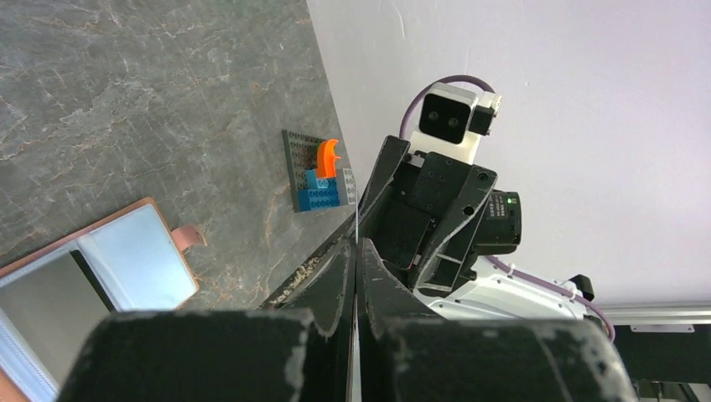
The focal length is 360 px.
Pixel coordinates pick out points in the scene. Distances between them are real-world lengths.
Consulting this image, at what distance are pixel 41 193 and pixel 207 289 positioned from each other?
17.1 centimetres

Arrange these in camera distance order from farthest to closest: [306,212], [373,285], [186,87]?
[306,212] → [186,87] → [373,285]

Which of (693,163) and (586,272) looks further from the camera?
(586,272)

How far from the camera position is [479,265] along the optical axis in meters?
0.436

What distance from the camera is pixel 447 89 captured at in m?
0.302

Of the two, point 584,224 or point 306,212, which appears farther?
point 584,224

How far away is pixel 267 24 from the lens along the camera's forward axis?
56.0 cm

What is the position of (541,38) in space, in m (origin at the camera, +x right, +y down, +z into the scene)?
(0.312, -0.286, 0.625)

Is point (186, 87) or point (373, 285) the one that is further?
point (186, 87)

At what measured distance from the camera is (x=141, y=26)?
35.1cm

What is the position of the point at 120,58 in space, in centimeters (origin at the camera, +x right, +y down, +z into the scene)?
(-21.9, -13.1, 32.6)

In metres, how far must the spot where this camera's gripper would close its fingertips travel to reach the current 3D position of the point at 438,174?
0.170

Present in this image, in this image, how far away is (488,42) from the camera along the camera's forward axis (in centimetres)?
65.2

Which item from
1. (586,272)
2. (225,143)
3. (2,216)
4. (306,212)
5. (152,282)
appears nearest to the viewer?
(2,216)

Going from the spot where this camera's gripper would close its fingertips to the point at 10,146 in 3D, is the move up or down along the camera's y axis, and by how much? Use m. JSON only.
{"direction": "up", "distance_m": 0.057}

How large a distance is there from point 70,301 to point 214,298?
0.144 metres

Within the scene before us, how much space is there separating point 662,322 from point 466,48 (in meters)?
0.676

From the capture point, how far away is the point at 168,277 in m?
0.323

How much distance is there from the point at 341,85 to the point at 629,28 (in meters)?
0.508

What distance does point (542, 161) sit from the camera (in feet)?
2.269

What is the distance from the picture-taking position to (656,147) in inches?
24.89

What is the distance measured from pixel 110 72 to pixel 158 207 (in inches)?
4.91

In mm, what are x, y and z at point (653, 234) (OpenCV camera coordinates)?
(558, 62, 687)

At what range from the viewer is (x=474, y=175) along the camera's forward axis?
0.283m

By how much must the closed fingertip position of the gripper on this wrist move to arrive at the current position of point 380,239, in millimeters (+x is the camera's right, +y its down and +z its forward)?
(17, 11, 143)

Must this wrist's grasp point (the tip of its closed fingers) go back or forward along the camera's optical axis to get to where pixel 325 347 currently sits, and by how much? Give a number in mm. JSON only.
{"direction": "back", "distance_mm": 108}

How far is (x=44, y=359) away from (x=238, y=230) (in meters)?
0.219
